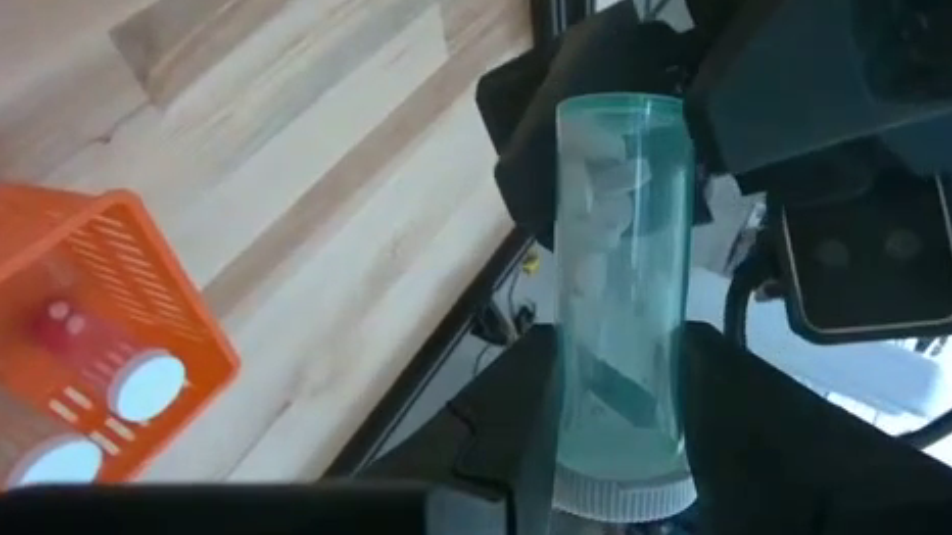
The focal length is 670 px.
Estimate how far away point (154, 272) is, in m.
0.248
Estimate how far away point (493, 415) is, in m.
0.072
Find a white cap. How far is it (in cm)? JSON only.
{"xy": [146, 391], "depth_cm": 24.3}
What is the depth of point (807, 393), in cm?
7.9
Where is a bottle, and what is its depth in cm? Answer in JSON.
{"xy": [626, 168], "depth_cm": 9.4}
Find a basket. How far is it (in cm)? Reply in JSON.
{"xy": [35, 246], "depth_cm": 19.7}
